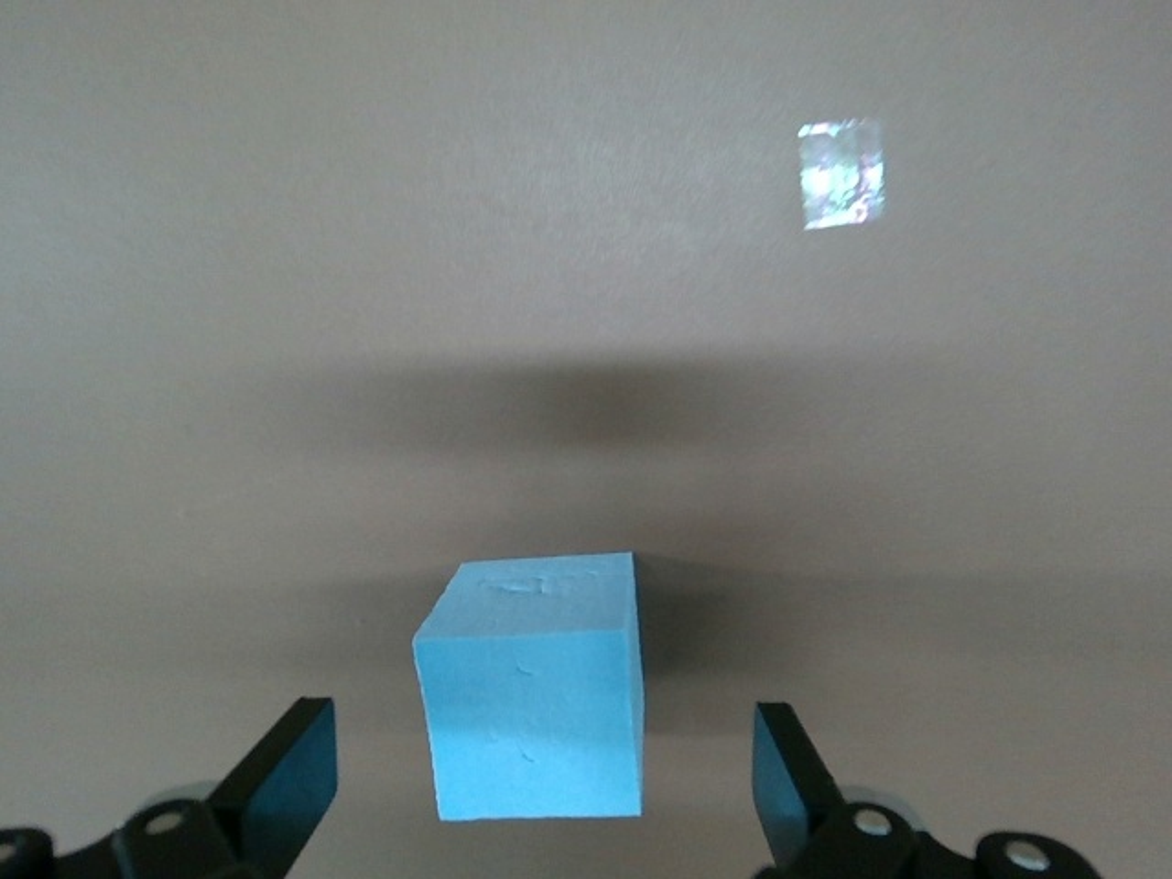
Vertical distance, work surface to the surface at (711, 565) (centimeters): 0.0
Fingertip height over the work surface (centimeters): 9.3
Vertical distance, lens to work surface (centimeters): 23.7
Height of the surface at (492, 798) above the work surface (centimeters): 7.0
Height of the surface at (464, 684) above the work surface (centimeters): 6.9
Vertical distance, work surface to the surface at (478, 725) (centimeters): 7.0
